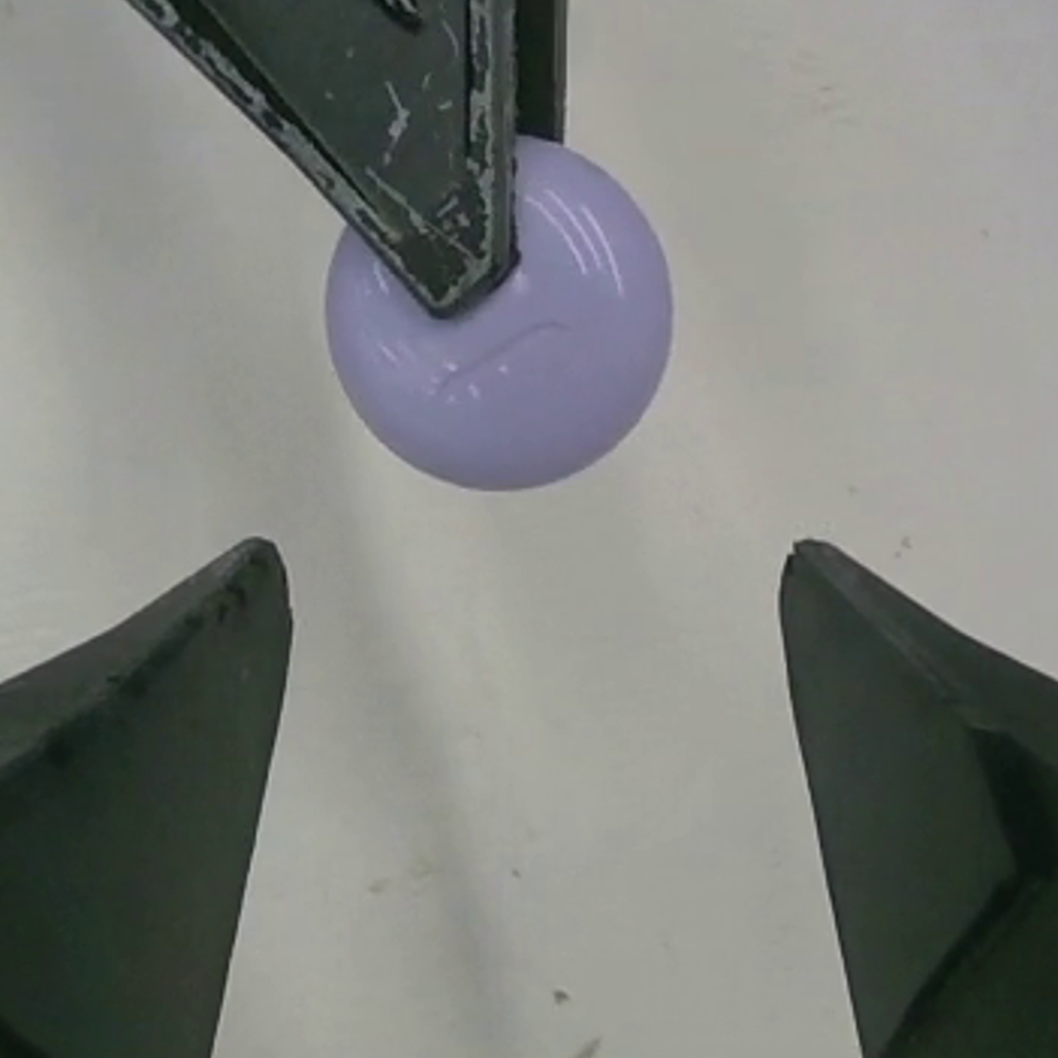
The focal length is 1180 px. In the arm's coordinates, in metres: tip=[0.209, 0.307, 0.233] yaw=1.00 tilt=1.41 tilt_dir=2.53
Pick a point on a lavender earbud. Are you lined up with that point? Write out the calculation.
Lavender earbud: at (504, 314)
Going straight down, the gripper lands at: (322, 854)
Error right in the picture ≈ -0.007 m (measured in the arm's xy plane; from this camera angle, the point appears right of the landing spot)
Error up in the picture ≈ 0.031 m
Picture right, in the arm's axes = (cos(yaw), sin(yaw)) = (cos(1.00), sin(1.00)) = (0.540, 0.841)
Picture up, in the arm's axes = (-sin(yaw), cos(yaw)) = (-0.841, 0.540)
Move = error right × picture right + error up × picture up = -0.007 × (0.540, 0.841) + 0.031 × (-0.841, 0.540) = (-0.030, 0.011) m
Goal = tip + move = (0.209, 0.307) + (-0.030, 0.011) = (0.179, 0.318) m
Length of the move = √((-0.030)² + 0.011²) = 0.032 m
Lined up (within 0.02 m)? 0.032 ≥ 0.02, so no
